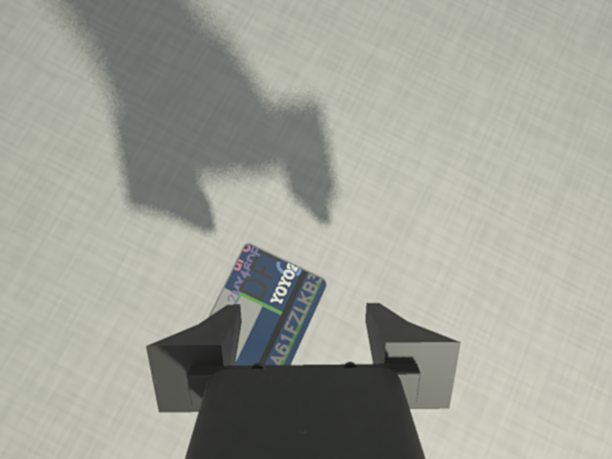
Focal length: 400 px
Prompt: The point at (32, 154): less than 12 centimeters from camera? Write 1 for yes and 0 for no.
Response: 0

Prompt: Camera distance of the card near (271, 306)? Report lengths in centimeters. No need to be exact.
Response: 23 centimeters.

Prompt: How far is the point at (397, 52) from me, looking through this camera? Report lengths in centimeters. No need to be exact.
Response: 26 centimeters.

Prompt: Where along the depth axis is the point at (491, 390), counting from the camera? Report lengths in centimeters. No need to be exact.
Response: 24 centimeters.

Prompt: camera to the point at (443, 241) distance pls
Report lengths in centimeters. No need to be exact.
Response: 25 centimeters.

